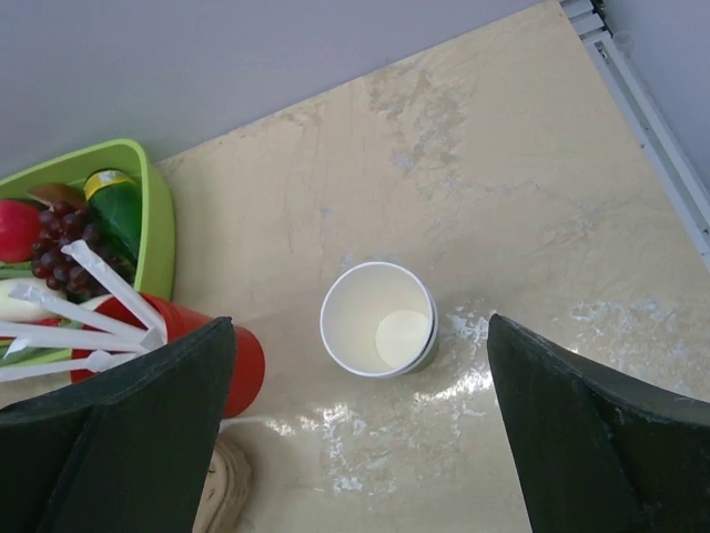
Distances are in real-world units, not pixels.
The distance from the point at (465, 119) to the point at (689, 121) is 8.9in.
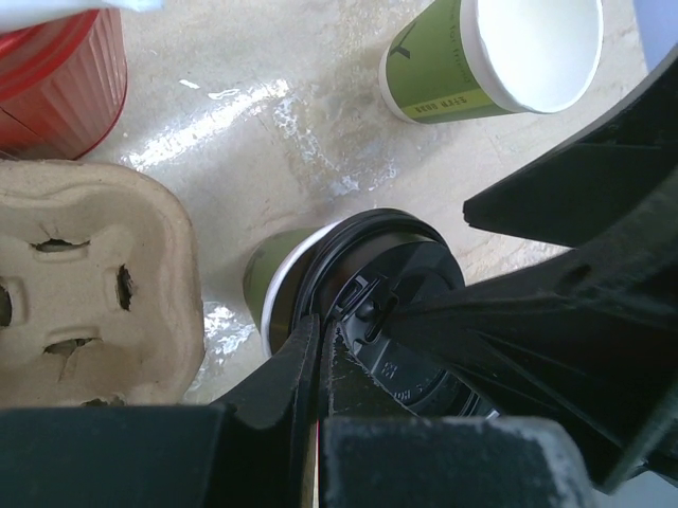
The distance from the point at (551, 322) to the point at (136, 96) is 9.0in.
